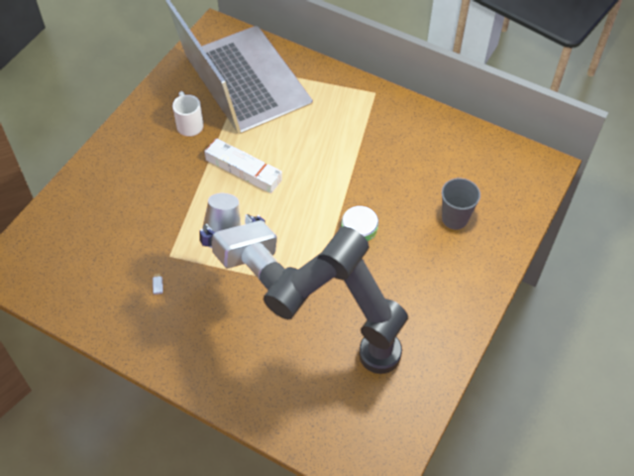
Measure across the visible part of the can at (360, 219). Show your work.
Actual size ≈ 8.2 cm
Edges: (346, 212), (376, 228)
Apparent size = √((376 − 346)² + (228 − 212)²) = 34 px
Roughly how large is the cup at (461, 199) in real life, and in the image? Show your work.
Actual size ≈ 11.6 cm
Edges: (461, 178), (461, 228)
Apparent size = 228 − 178 = 50 px
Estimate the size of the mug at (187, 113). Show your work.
Actual size ≈ 9.9 cm
Edges: (184, 96), (191, 135)
Apparent size = √((191 − 184)² + (135 − 96)²) = 40 px
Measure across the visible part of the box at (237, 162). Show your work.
Actual size ≈ 20.1 cm
Edges: (208, 147), (278, 183)
Apparent size = √((278 − 208)² + (183 − 147)²) = 79 px
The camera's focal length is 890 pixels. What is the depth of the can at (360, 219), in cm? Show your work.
Depth = focal length × actual size ÷ apparent size = 890 × 8.2 ÷ 34 = 214.6 cm
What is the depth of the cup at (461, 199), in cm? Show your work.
Depth = focal length × actual size ÷ apparent size = 890 × 11.6 ÷ 50 = 206.5 cm
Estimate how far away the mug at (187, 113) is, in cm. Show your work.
Depth = focal length × actual size ÷ apparent size = 890 × 9.9 ÷ 40 = 220.3 cm
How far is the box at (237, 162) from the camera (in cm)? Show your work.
Depth = focal length × actual size ÷ apparent size = 890 × 20.1 ÷ 79 = 226.4 cm
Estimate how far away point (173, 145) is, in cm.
224.0
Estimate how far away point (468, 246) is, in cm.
207.7
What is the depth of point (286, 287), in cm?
168.0
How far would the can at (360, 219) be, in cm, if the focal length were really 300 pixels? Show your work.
Depth = focal length × actual size ÷ apparent size = 300 × 8.2 ÷ 34 = 72.4 cm
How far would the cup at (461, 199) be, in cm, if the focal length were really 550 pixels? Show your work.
Depth = focal length × actual size ÷ apparent size = 550 × 11.6 ÷ 50 = 127.6 cm
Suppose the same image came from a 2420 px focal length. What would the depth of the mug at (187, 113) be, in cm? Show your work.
Depth = focal length × actual size ÷ apparent size = 2420 × 9.9 ÷ 40 = 599.0 cm
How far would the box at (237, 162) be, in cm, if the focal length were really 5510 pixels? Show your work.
Depth = focal length × actual size ÷ apparent size = 5510 × 20.1 ÷ 79 = 1401.9 cm
